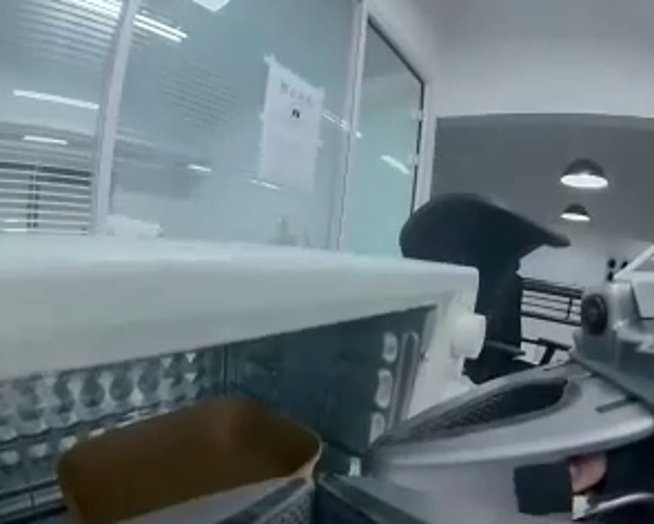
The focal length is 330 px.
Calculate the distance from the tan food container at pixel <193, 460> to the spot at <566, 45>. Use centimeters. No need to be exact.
I'd say 284 cm.
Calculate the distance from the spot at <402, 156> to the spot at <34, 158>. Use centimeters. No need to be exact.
I'd say 194 cm.
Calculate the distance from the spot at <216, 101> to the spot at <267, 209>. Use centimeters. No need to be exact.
I'd say 42 cm.
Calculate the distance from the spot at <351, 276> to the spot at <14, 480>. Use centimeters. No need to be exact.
I'd say 35 cm.
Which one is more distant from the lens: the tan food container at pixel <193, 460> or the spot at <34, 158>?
I'd go with the spot at <34, 158>.
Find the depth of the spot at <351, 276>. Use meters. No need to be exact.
It's roughly 0.13 m from the lens.
